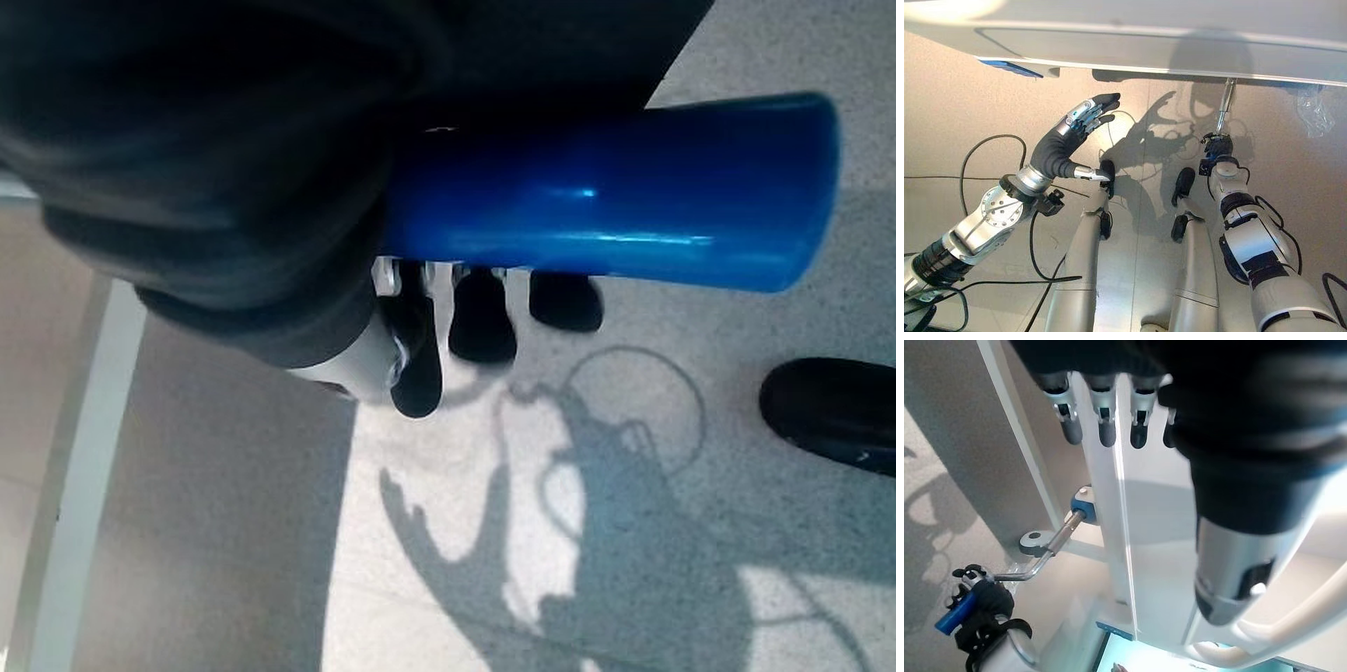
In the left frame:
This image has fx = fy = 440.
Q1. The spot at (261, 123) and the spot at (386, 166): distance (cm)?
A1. 2.6 cm

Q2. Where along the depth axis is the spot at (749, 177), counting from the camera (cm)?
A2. 7.2 cm

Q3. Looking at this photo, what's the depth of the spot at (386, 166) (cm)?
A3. 6.9 cm

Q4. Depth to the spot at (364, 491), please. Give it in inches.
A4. 17.3 in

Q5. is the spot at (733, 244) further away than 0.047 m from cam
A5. yes

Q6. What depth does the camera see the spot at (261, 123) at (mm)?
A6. 46 mm

